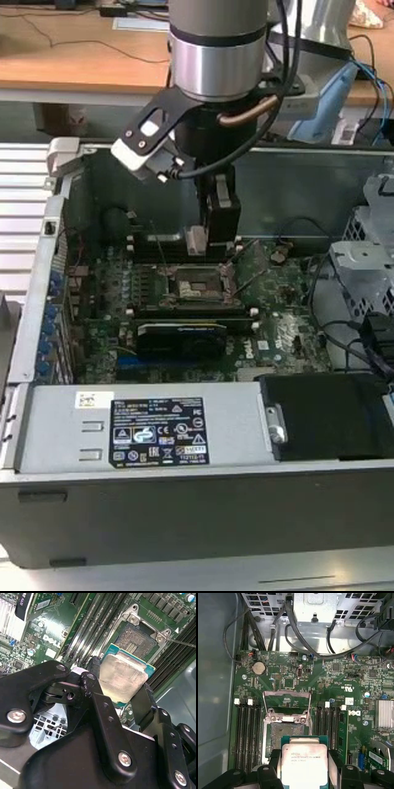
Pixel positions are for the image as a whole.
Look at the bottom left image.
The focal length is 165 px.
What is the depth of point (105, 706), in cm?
8.6
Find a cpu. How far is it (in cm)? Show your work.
Position in the image: (123, 678)
Opposite edges: (100, 666), (140, 689)
Apparent span = sqrt((140 - 100)^2 + (689 - 666)^2) = 46 px
Physical span: about 4.2 cm
Distance from the camera = focal length * physical span / apparent span = 165 * 4.2 / 46 = 15.1 cm
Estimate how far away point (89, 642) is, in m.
0.23
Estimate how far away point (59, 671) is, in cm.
10.0
